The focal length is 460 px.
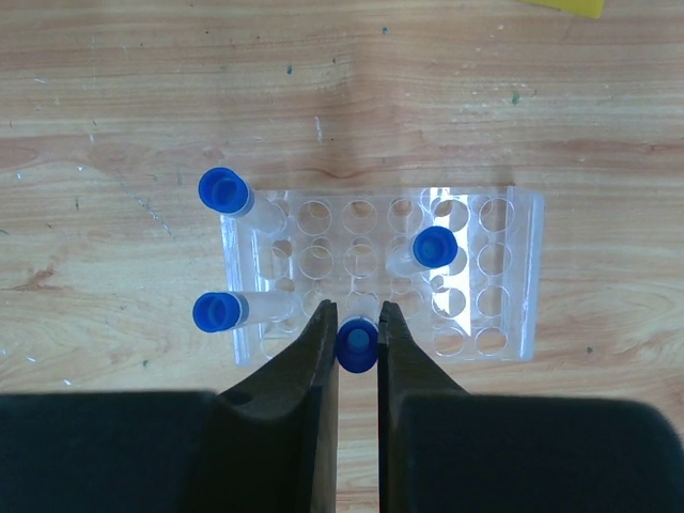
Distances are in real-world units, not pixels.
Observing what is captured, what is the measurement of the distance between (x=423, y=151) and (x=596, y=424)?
0.193 m

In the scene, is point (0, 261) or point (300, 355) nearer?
point (300, 355)

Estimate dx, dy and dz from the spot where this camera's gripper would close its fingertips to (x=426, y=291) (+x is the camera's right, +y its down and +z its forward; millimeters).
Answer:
(35, -1, 77)

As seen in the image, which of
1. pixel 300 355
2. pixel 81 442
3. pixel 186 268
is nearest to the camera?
pixel 81 442

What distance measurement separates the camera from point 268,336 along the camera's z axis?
0.233m

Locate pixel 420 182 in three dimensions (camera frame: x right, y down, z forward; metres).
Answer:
(0.038, -0.035, 0.216)

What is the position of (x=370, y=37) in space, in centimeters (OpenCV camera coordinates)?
(1.3, -9.7, 20.2)

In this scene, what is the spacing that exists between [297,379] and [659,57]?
219 mm

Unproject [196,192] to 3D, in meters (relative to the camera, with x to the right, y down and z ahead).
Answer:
(-0.069, -0.030, 0.225)

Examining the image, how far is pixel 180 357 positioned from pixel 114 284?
0.049 m

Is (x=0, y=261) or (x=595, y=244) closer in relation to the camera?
(x=595, y=244)

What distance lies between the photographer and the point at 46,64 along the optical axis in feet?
0.705

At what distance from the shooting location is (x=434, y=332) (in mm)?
234

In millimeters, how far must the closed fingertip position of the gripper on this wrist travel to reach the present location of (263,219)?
85

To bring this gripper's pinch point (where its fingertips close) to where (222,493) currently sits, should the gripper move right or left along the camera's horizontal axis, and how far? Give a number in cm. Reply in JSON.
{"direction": "left", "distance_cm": 1.6}

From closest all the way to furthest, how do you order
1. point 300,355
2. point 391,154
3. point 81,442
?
point 81,442, point 300,355, point 391,154

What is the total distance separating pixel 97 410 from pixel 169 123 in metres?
0.206

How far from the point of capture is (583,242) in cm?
21.8

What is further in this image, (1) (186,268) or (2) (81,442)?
(1) (186,268)

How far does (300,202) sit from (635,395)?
20.7cm

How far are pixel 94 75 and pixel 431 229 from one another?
174 millimetres

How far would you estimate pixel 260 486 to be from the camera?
4.4cm

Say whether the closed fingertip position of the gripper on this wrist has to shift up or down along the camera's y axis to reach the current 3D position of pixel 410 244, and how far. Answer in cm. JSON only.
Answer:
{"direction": "up", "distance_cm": 2.5}

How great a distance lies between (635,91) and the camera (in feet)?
0.654

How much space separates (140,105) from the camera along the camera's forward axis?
217 mm

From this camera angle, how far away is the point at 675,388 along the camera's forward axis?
0.235 meters

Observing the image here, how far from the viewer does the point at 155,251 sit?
0.768 ft
